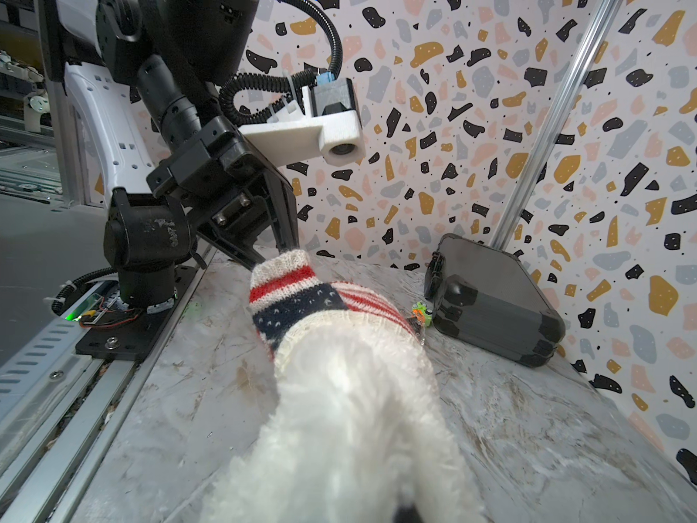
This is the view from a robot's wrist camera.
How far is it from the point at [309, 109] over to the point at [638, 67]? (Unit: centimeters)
75.6 centimeters
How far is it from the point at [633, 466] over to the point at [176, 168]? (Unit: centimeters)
63.1 centimeters
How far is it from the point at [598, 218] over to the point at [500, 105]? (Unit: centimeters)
32.9 centimeters
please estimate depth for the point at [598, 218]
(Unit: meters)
0.604 meters
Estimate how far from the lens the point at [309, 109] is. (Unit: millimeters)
213 millimeters
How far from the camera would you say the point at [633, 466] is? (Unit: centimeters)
39.7 centimeters
